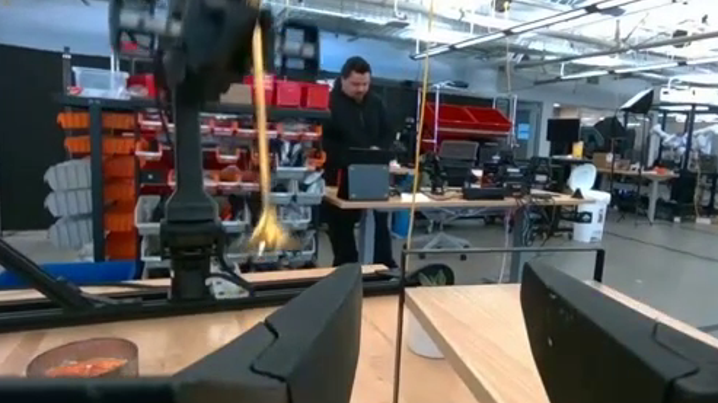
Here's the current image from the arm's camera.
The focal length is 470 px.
Query: Say the depth of the spot at (474,300). Answer in meters.
Result: Roughly 0.39 m
Query: Distance from the spot at (45,85) to the spot at (335,205)? Answer in meters.
Result: Roughly 2.78 m
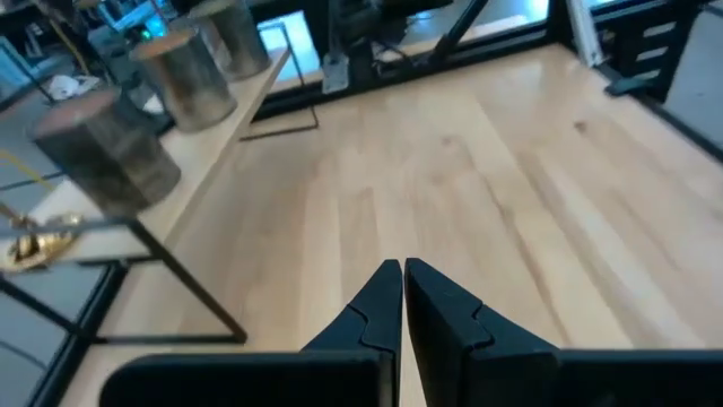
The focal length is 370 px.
Query: Say the depth of the spot at (268,180). Answer in meters.
Result: Roughly 0.57 m
Query: Distance from the spot at (138,26) to the spot at (268,180)? Answer in meters.
Result: Roughly 4.59 m
